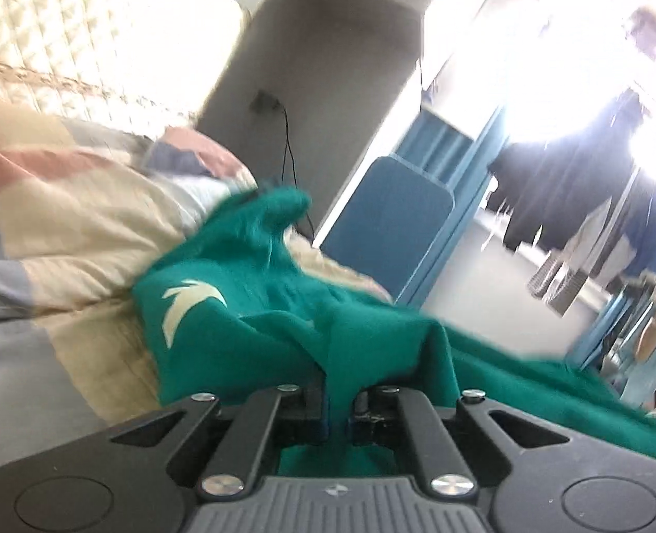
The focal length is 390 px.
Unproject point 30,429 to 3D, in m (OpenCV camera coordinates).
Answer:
(-0.224, 0.118, 0.211)

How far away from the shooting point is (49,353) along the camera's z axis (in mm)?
283

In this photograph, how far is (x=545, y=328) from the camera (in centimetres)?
251.0

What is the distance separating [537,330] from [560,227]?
1.318 meters

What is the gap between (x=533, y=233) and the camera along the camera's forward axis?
4.962 ft

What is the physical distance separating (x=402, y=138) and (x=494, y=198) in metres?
0.713

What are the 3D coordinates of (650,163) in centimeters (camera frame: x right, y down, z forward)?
(175.8, -59.4, 156.5)

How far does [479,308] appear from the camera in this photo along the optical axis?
2.599 metres

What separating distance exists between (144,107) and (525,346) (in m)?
2.730

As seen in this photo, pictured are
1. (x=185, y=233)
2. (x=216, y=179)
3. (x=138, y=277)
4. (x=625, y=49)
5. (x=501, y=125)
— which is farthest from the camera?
(x=501, y=125)

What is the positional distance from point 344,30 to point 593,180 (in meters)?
1.228

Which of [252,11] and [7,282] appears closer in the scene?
[7,282]

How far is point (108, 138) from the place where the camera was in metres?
0.681

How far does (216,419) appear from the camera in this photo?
8.7cm

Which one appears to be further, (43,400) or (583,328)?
(583,328)

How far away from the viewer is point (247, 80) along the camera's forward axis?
1.304m

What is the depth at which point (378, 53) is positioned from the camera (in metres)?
1.479

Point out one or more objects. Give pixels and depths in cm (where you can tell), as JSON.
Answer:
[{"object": "large green garment", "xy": [246, 312]}, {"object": "quilted cream headboard", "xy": [53, 30], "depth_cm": 49.5}, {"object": "patchwork bed cover", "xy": [53, 244], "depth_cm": 34.8}]
